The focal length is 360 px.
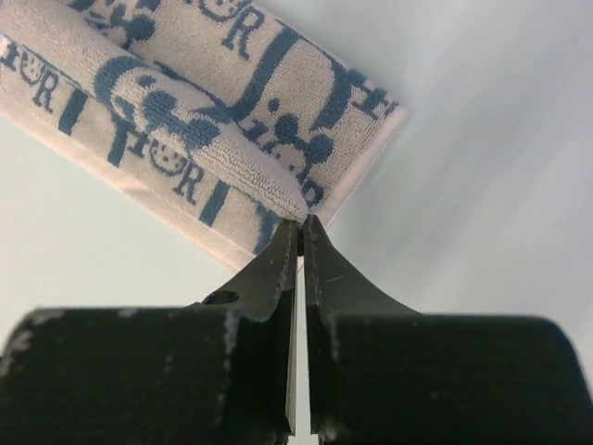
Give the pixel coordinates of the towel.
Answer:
(185, 102)

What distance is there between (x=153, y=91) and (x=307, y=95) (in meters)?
0.096

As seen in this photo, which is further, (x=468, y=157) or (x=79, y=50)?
(x=468, y=157)

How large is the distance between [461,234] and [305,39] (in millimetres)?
154

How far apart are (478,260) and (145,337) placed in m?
0.222

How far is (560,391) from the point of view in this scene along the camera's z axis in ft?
0.113

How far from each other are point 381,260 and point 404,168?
0.194 feet

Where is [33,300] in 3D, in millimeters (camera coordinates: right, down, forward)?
(-196, 59, 274)

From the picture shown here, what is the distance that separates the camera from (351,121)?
22.7cm

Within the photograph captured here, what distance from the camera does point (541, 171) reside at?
21.7cm

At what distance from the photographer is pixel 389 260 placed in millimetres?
230

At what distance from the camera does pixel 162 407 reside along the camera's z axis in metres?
0.035

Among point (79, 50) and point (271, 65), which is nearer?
point (79, 50)

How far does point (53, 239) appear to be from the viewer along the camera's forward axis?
0.271m

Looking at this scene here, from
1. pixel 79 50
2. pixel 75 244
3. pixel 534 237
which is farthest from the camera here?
pixel 75 244

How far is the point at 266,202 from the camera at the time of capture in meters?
0.162

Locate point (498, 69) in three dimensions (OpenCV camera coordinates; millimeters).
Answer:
(121, -91, 221)

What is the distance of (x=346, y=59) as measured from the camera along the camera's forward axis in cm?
22.9
